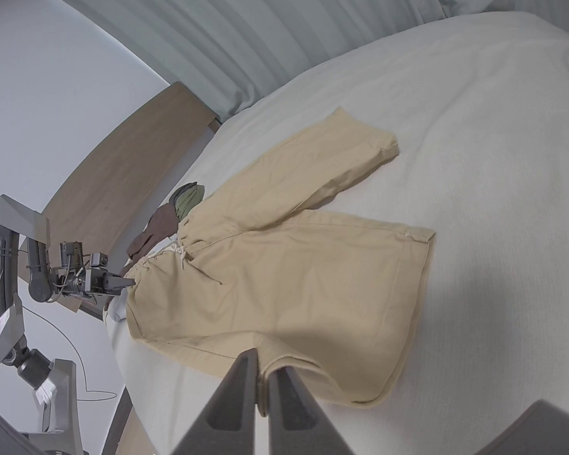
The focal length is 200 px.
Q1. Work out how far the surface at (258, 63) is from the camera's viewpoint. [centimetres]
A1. ~101.7 centimetres.

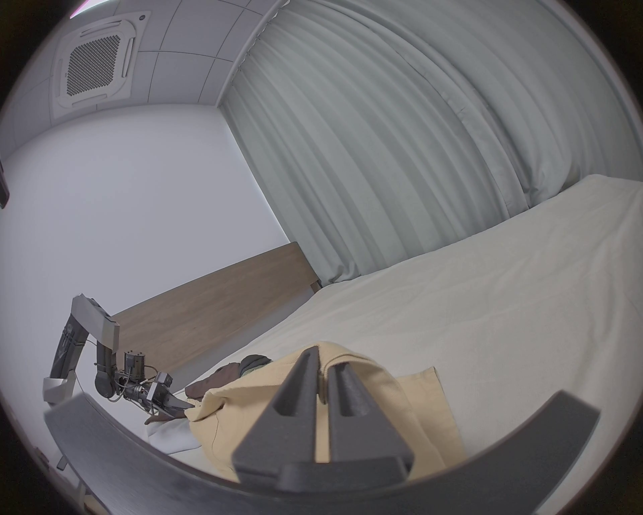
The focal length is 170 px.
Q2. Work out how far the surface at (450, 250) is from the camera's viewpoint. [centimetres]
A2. ~71.6 centimetres.

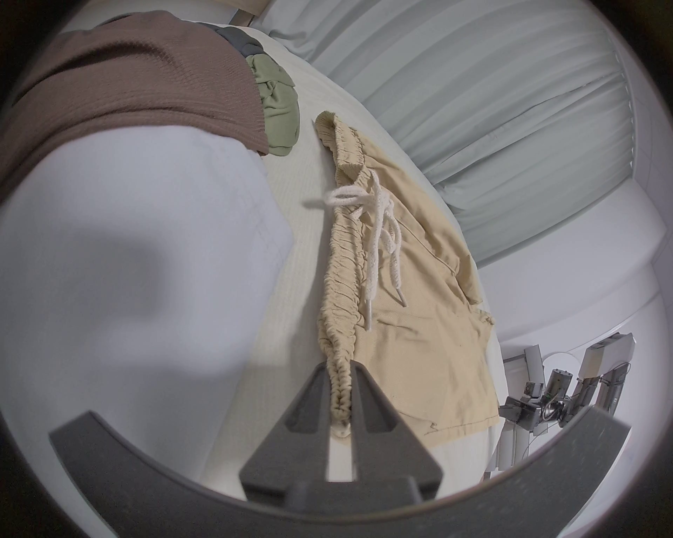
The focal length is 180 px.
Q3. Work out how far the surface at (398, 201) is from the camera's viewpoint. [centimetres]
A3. ~17.6 centimetres.

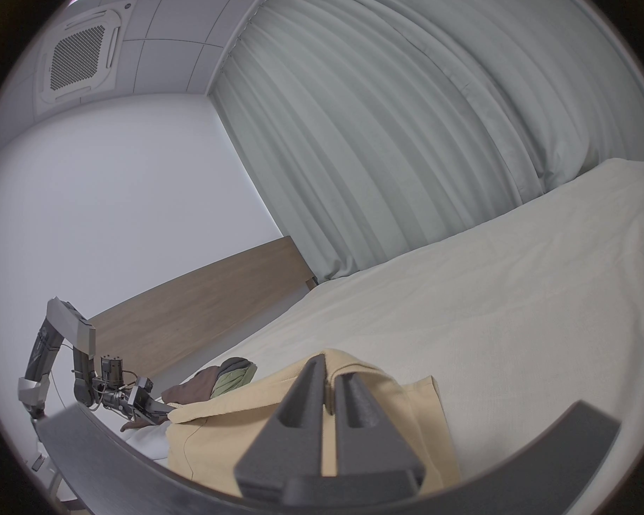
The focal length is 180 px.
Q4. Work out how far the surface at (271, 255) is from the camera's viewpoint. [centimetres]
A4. ~129.6 centimetres.

